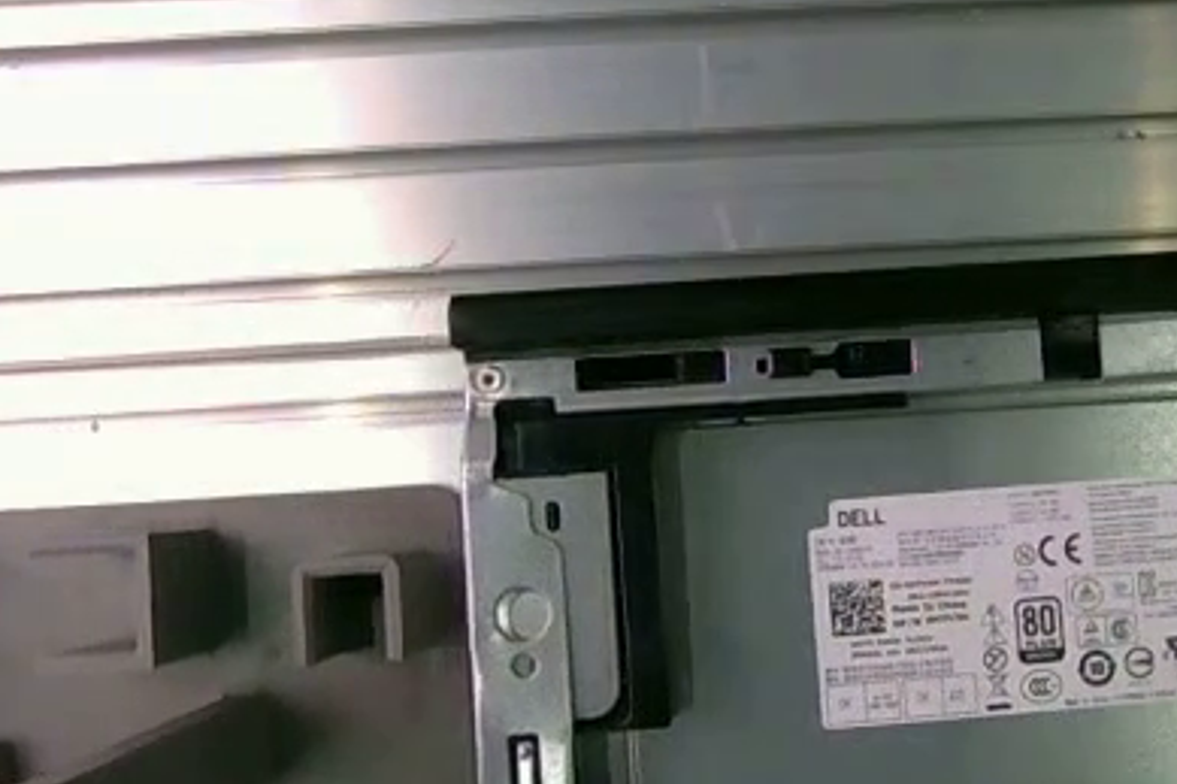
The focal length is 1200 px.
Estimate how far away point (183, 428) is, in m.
0.379
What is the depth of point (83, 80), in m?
0.383
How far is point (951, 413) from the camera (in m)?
0.225
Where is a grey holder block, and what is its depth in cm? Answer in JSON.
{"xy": [186, 591], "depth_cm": 35.3}
